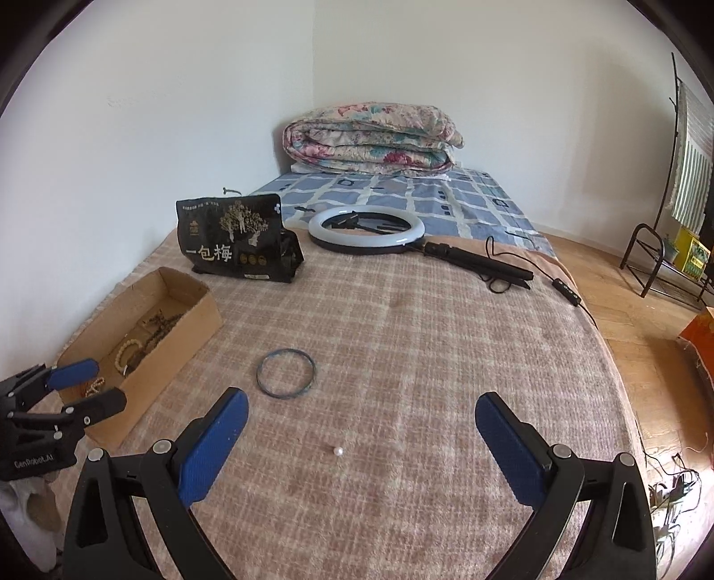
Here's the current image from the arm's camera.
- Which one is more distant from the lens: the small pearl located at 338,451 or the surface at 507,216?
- the surface at 507,216
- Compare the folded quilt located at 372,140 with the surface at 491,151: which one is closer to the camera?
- the folded quilt located at 372,140
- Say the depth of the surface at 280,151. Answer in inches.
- 42 in
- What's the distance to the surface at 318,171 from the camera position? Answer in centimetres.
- 107 cm
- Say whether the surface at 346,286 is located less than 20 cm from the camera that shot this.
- nope
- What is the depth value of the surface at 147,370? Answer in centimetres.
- 24 cm
